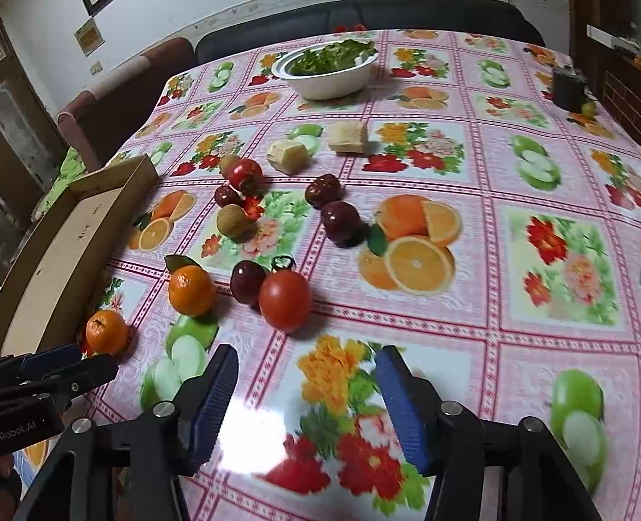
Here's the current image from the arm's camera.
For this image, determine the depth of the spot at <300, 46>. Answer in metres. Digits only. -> 0.448
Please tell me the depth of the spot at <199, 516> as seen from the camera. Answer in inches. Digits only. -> 4.1
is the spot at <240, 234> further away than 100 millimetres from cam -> yep
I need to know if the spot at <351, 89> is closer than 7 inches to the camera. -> nope
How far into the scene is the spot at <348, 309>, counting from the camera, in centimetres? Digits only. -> 17.5
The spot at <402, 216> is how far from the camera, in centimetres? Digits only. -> 21.2
